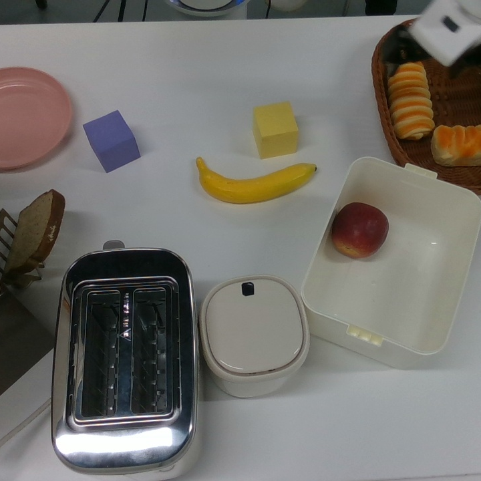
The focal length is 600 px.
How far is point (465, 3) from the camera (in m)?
0.669
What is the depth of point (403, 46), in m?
0.798
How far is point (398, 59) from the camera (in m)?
0.840
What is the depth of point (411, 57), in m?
0.825
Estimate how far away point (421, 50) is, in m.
0.811
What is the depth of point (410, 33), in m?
0.793
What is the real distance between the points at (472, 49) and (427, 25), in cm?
10.5
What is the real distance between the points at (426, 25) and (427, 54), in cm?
12.2
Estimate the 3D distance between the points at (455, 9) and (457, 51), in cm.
4.8
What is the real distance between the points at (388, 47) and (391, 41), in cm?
2.2
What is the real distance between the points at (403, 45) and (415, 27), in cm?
9.8
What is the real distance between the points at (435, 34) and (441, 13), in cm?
2.5
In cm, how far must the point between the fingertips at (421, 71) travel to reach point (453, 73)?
4.5
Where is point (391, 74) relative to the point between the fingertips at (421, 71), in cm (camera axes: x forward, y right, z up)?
-1.1, -4.8, -0.8
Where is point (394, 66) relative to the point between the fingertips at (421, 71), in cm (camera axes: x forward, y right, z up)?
-2.8, -4.8, -0.1
